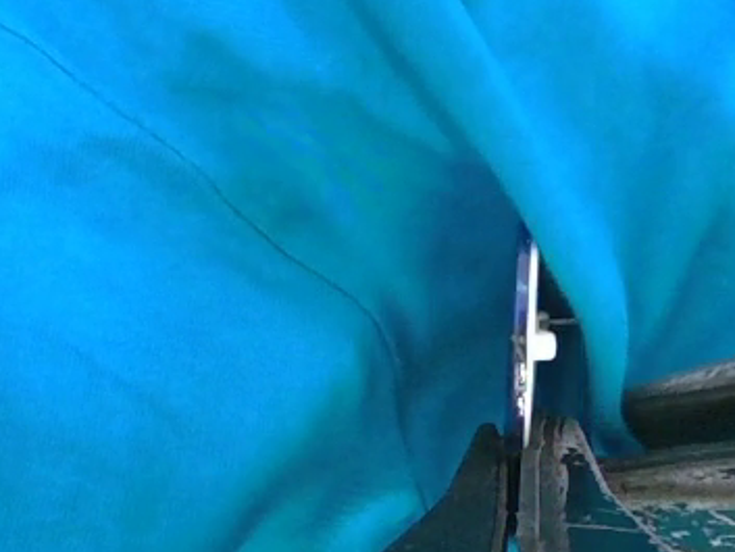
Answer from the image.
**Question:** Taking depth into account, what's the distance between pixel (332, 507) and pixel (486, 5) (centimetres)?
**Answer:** I get 8.7 centimetres.

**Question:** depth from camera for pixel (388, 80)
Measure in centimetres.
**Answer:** I'd say 14.3 centimetres.

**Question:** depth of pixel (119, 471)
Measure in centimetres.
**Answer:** About 13.7 centimetres.

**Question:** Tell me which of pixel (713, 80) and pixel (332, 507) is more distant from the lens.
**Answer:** My answer is pixel (713, 80).

